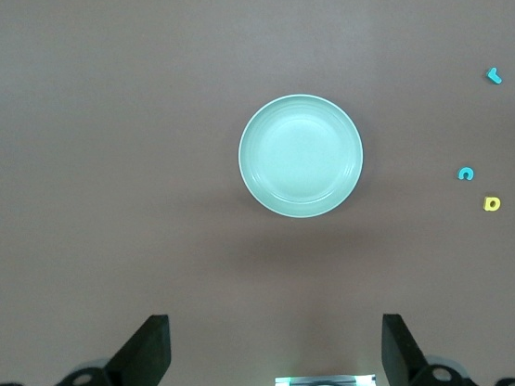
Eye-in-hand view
**What is the up/down distance the TCP must travel in the tool frame to align with the green plate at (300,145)? Use millimeters. Format: JSON Count down as positive.**
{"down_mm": -91}

**can u tell if the green plate is left or right of gripper
Format: JSON**
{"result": "right"}

**Along the gripper's pointing direction, how far is the fingertip plane from the green plate? Use millimeters. Format: JSON**
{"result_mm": 428}

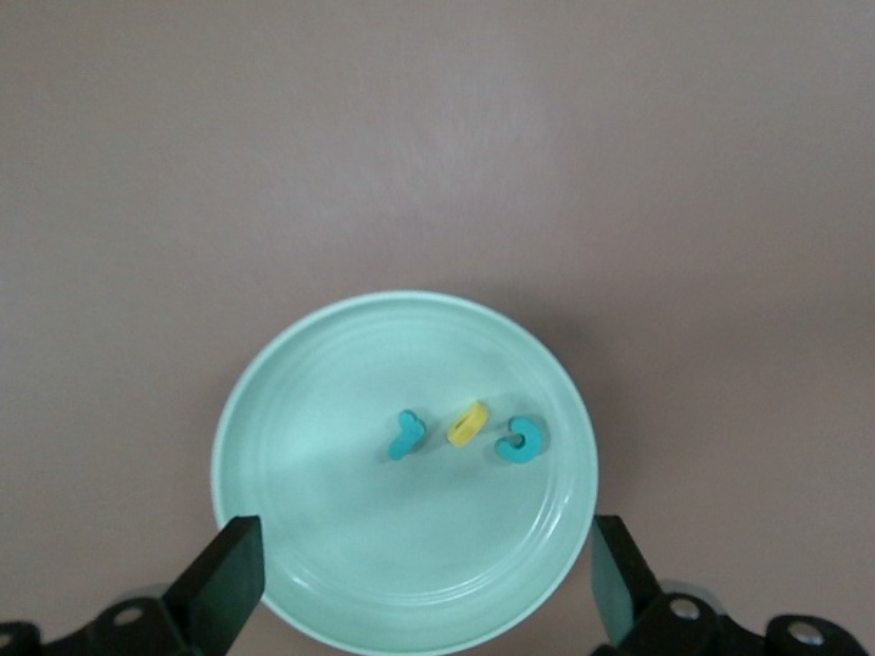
**What is the up/down distance the TCP must travel in the tool frame to align with the green plate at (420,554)? Use millimeters. Format: JSON Use signs: + is down.**
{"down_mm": 81}

**can u tell if the green plate is left or right of gripper
Format: JSON**
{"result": "left"}

**Along the gripper's pointing direction, how far is the fingertip plane from the green plate? Use millimeters. Format: JSON**
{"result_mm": 136}

